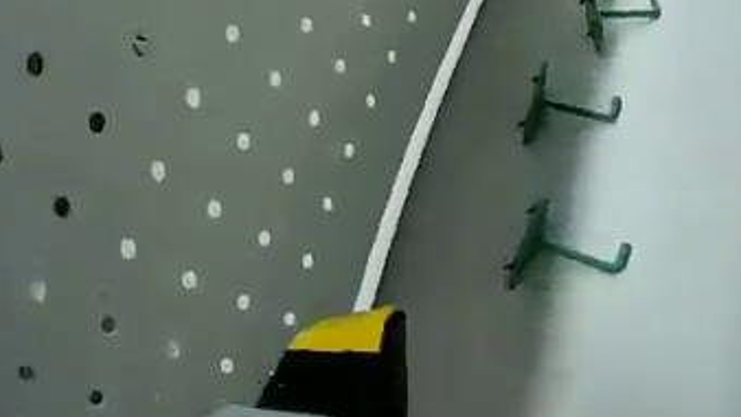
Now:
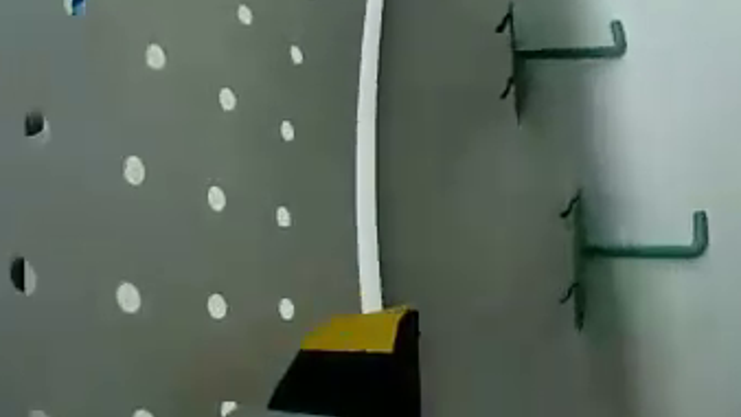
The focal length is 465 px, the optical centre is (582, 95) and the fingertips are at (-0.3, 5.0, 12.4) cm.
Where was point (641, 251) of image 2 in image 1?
[576, 255]
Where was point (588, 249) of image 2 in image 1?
[541, 242]
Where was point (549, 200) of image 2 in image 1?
[525, 201]
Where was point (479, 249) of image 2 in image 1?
[465, 217]
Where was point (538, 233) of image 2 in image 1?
[507, 218]
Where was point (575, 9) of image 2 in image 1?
[591, 81]
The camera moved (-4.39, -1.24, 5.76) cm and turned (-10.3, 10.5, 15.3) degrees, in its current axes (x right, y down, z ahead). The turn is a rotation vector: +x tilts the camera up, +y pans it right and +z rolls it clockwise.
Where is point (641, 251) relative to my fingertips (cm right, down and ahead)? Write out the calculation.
Same point in image 1: (576, 255)
Lens distortion: small
Without the rotation = (576, 255) rotated by (10.3, -10.5, -15.3) degrees = (523, 175)
Disparity in x = 523 - 641 = -118 px
Pixels from centre = 523 - 582 = -59 px
Depth = (focal length × move right - pixels from centre × move ahead) / disparity = (465 × (-4.39) - (-59) × 5.76) / (-118) = (-2041.35 - (-339.84)) / (-118) = -1701.51 / (-118) = 14.4 cm
Right of the camera ≈ 1.9 cm
Down from the camera ≈ 5.1 cm
From the fingertips = (right, down, depth) - fingertips = (1.9, 5.1, 14.4) - (-0.3, 5.0, 12.4) = (2.2, 0.1, 2.0) cm
Is that point where the fingertips would close? no
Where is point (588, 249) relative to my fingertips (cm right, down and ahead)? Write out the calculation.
Same point in image 1: (541, 242)
Lens distortion: small
Without the rotation = (541, 242) rotated by (10.3, -10.5, -15.3) degrees = (486, 174)
Disparity in x = 486 - 588 = -102 px
Pixels from centre = 486 - 582 = -96 px
Depth = (focal length × move right - pixels from centre × move ahead) / disparity = (465 × (-4.39) - (-96) × 5.76) / (-102) = (-2041.35 - (-552.96)) / (-102) = -1488.39 / (-102) = 14.6 cm
Right of the camera ≈ 0.2 cm
Down from the camera ≈ 5.0 cm
From the fingertips = (right, down, depth) - fingertips = (0.2, 5.0, 14.6) - (-0.3, 5.0, 12.4) = (0.5, 0.0, 2.2) cm
Is that point where the fingertips would close? no
